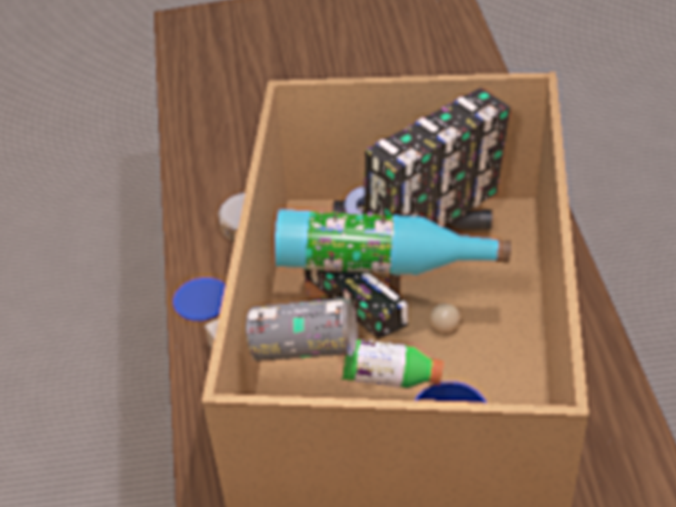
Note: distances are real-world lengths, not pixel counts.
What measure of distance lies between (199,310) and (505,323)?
433mm

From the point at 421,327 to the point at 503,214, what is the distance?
26.3cm

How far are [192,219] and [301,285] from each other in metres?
0.243

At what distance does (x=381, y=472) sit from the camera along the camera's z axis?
1.218 meters

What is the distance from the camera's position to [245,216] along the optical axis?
1374 mm

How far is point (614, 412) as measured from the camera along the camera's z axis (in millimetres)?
1393

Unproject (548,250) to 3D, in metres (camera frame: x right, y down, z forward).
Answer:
(0.277, -0.003, 1.481)

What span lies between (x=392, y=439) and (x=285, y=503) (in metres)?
0.188

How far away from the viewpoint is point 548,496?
1222 mm

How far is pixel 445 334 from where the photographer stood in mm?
1500

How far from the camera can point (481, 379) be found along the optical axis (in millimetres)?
1440

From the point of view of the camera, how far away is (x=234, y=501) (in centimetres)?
128.5

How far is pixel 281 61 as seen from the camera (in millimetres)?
2025

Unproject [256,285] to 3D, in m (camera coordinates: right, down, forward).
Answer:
(-0.109, 0.043, 1.443)

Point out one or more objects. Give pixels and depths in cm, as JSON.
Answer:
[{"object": "box", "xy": [439, 161], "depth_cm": 147.1}, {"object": "coaster", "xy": [201, 299], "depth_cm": 157.7}, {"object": "bottle", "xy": [390, 365], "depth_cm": 128.5}]
